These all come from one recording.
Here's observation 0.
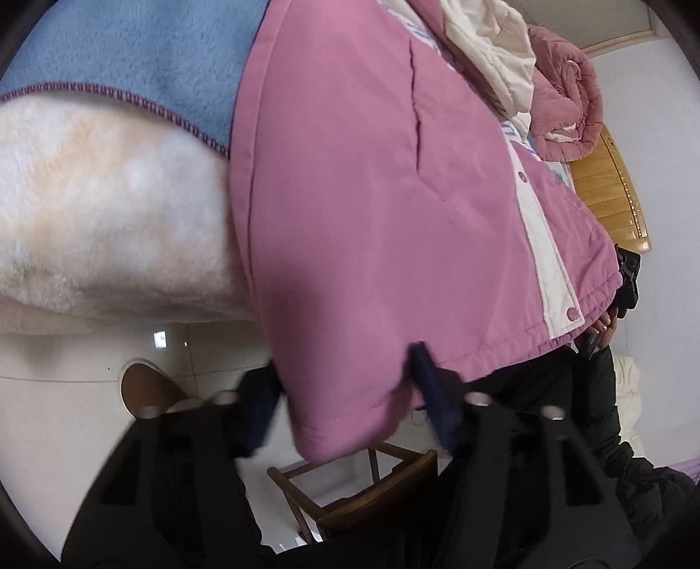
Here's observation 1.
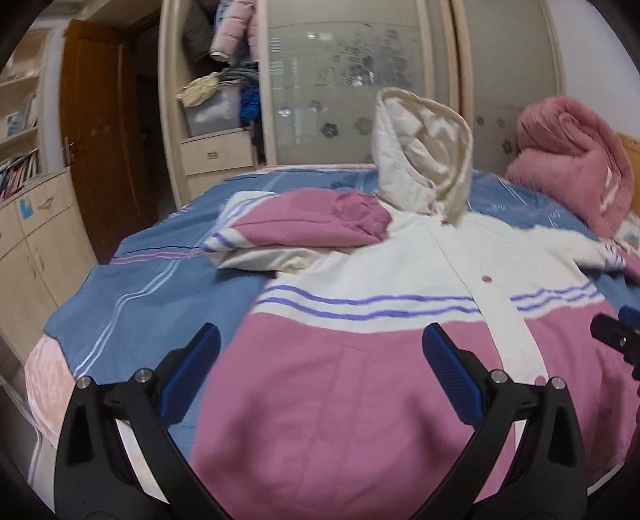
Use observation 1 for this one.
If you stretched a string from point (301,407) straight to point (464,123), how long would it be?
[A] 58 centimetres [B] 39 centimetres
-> A
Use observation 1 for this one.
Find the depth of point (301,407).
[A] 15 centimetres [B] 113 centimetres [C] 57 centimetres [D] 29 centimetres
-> A
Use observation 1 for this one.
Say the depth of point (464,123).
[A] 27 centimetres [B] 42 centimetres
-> B
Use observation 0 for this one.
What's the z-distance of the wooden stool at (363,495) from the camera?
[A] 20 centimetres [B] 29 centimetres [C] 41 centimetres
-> C
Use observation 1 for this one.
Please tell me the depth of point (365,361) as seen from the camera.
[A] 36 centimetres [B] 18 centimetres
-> B
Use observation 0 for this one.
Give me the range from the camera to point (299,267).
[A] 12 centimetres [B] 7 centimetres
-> B
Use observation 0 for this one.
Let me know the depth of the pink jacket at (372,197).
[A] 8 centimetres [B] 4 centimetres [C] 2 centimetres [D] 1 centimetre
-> A
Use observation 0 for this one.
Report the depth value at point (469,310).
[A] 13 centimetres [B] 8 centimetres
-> A
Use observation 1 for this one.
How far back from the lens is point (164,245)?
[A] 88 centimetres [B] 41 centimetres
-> B
